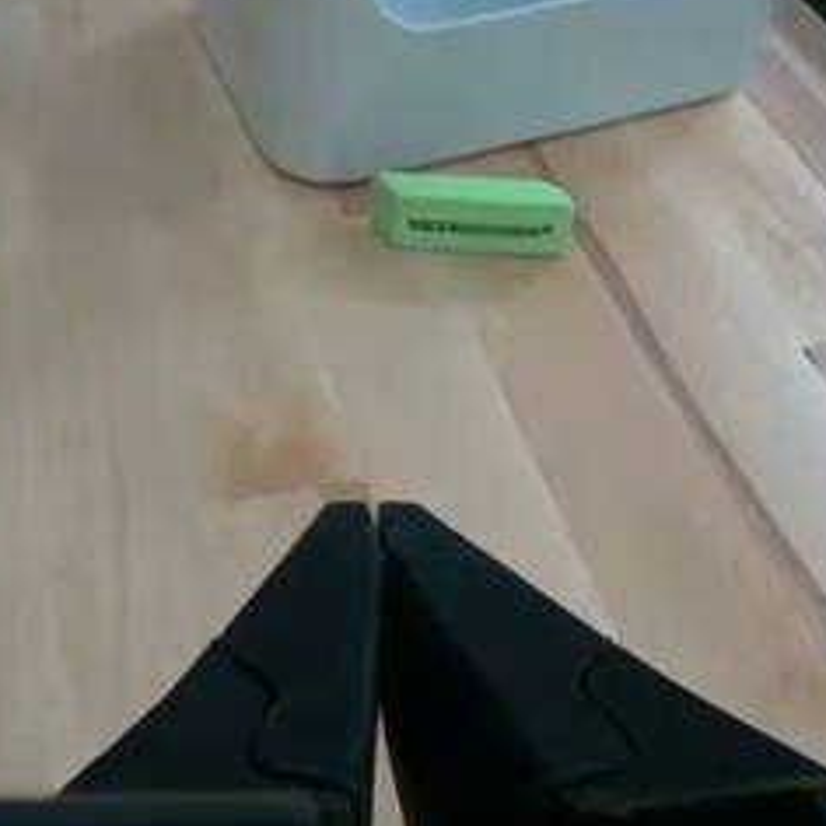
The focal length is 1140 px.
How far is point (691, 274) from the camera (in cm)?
34.2
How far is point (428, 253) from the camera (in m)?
0.349
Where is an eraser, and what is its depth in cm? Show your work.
Position in the image: (474, 211)
Opposite edges: (371, 209), (574, 218)
Apparent size = √((574 - 371)² + (218 - 209)²) = 203 px
Physical size ≈ 6.0 cm
Distance from the camera = focal length × physical size / apparent size = 1140 × 6.0 / 203 = 33.7 cm
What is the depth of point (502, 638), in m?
0.076
